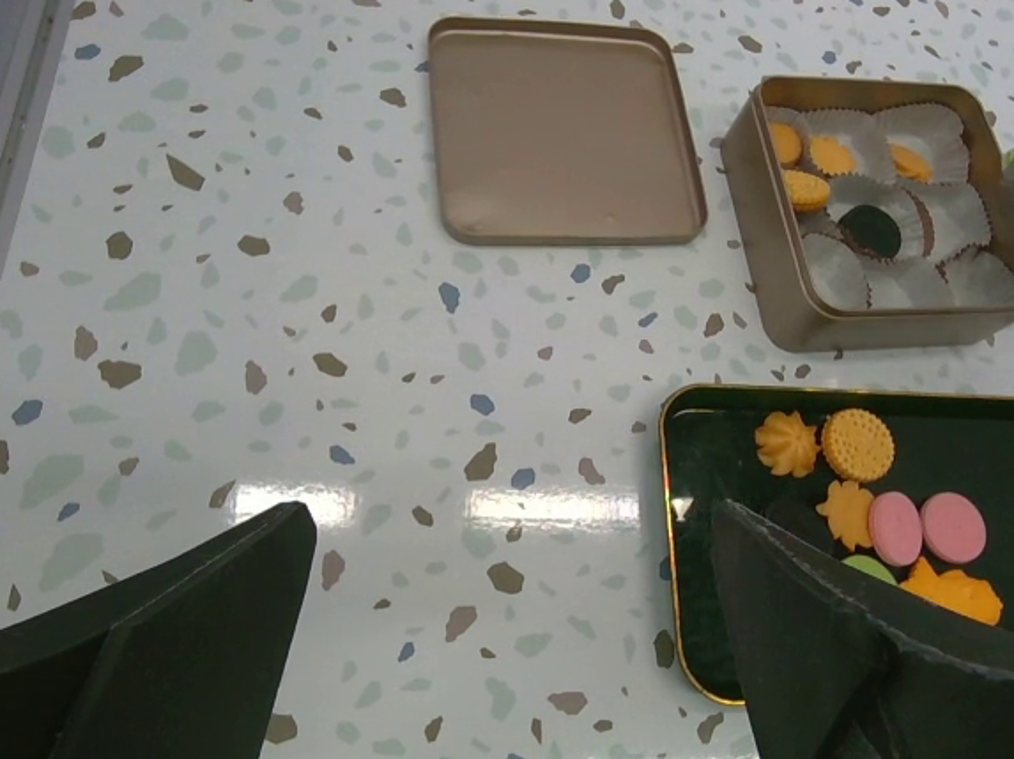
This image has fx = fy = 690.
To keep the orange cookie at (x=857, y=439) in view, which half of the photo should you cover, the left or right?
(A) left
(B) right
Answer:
A
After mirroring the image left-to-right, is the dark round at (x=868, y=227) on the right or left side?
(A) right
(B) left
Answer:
B
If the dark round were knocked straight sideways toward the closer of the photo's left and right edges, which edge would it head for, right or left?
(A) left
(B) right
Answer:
B
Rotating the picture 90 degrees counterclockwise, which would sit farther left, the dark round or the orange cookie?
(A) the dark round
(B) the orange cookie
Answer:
A
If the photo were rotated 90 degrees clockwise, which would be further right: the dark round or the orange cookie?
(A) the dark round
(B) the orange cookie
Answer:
A
